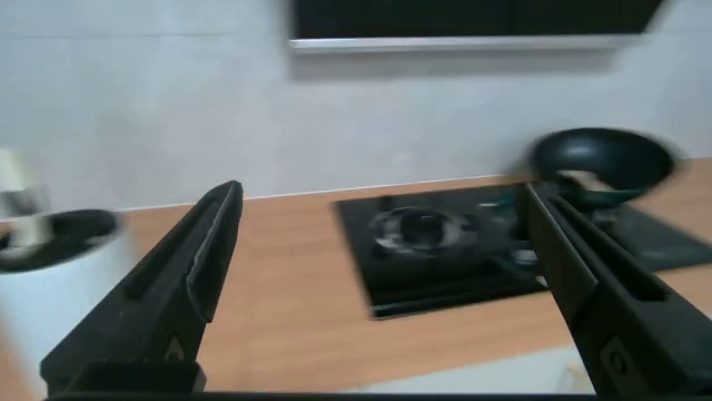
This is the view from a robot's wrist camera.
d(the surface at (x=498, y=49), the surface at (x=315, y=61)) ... 17.9 inches
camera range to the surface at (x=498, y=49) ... 35.2 inches
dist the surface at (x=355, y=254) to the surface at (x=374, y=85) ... 16.5 inches
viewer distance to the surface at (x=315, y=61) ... 32.6 inches
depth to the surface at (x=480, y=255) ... 28.9 inches
